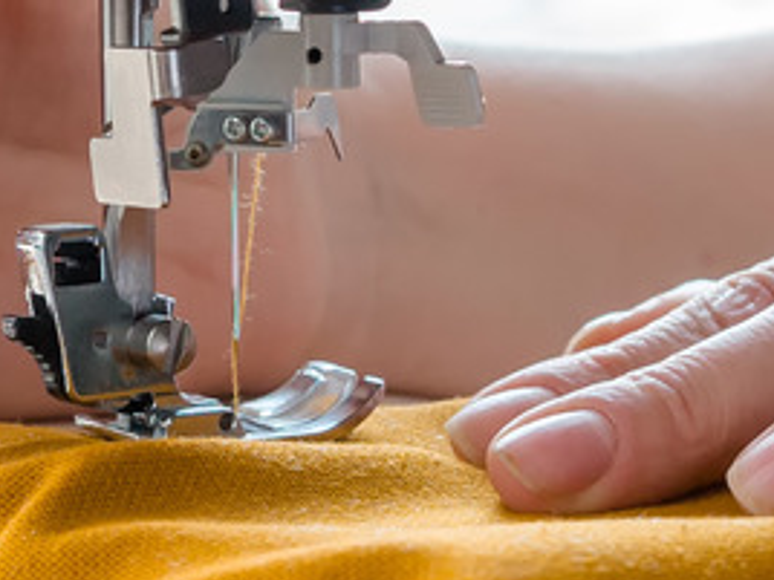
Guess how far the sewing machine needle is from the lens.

37.4 cm

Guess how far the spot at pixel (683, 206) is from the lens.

51.8 cm

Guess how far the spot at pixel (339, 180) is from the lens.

49.6 cm

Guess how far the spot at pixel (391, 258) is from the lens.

50.1 cm

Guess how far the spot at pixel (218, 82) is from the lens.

35.8 cm

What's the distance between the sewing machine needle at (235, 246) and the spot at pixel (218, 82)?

2.3 cm

